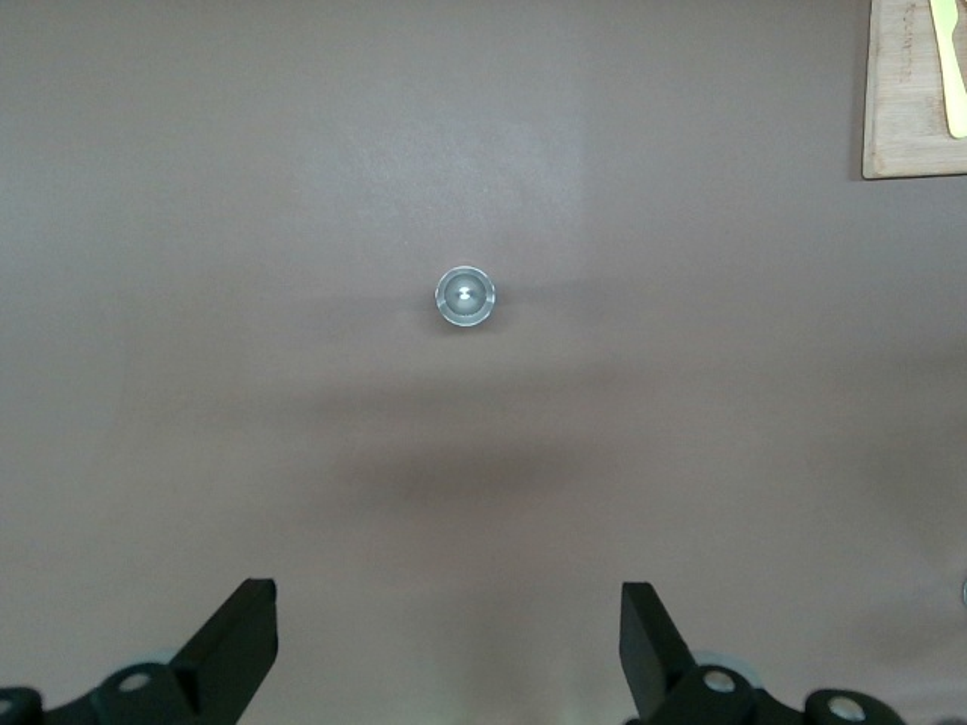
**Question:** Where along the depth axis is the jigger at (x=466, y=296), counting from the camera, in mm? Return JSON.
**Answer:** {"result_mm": 495}

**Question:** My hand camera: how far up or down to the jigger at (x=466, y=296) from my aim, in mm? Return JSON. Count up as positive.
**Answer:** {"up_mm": 94}

